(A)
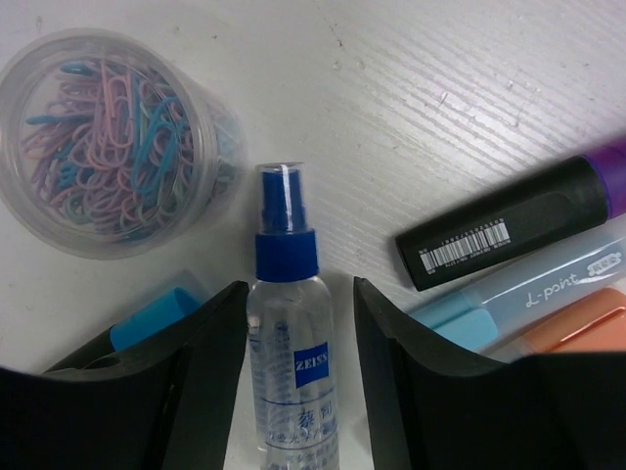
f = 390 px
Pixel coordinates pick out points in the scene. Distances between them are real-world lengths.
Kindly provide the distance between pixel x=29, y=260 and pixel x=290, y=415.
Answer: Around 4.9 inches
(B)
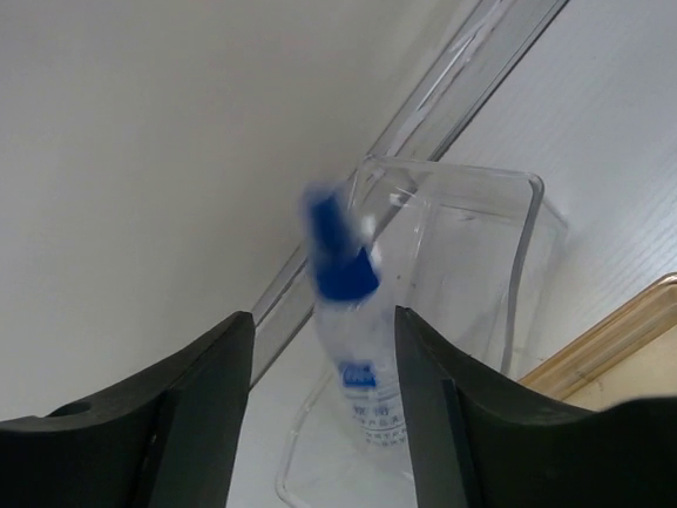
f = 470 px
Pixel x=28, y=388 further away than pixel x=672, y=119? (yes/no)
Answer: Yes
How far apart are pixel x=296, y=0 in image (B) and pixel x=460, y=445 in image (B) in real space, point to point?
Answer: Around 8.1 inches
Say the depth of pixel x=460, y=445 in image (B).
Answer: Around 2.8 inches
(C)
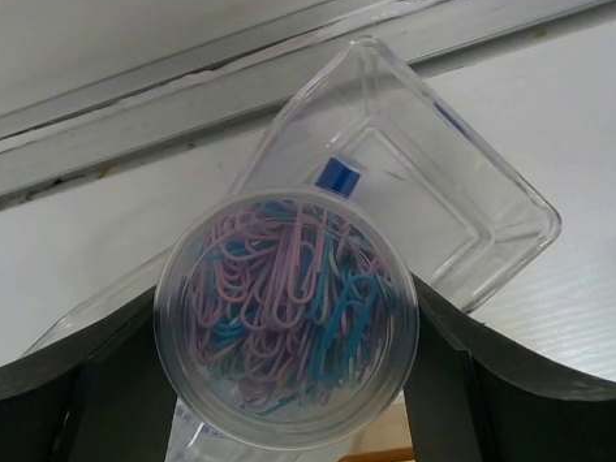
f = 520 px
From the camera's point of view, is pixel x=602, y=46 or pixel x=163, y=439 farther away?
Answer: Pixel x=602, y=46
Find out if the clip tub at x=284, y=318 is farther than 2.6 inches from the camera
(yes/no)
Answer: Yes
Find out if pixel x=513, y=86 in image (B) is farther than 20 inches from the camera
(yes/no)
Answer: No
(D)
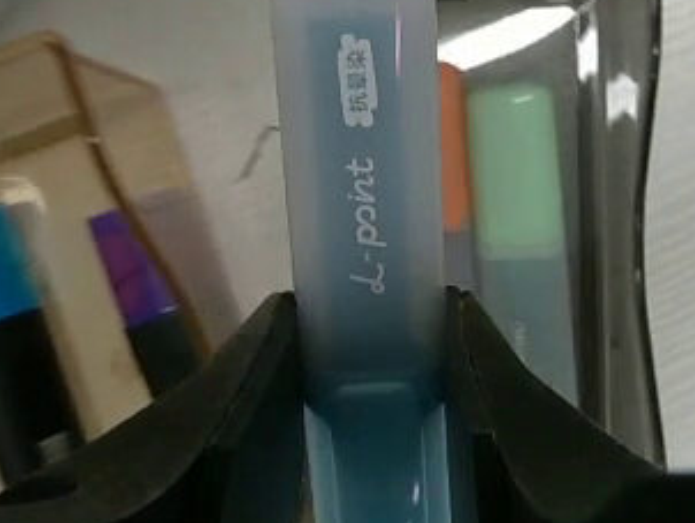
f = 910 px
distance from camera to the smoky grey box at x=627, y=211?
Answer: Around 8.4 inches
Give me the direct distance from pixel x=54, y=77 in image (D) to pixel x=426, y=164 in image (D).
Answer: Around 5.0 inches
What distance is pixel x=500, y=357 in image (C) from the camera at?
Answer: Around 3.3 inches
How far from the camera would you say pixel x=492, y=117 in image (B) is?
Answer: Around 9.5 inches
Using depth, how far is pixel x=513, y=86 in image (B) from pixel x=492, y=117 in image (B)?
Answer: Around 0.7 inches
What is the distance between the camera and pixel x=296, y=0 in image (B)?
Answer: Around 8.3 inches
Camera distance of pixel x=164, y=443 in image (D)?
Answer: Around 3.5 inches
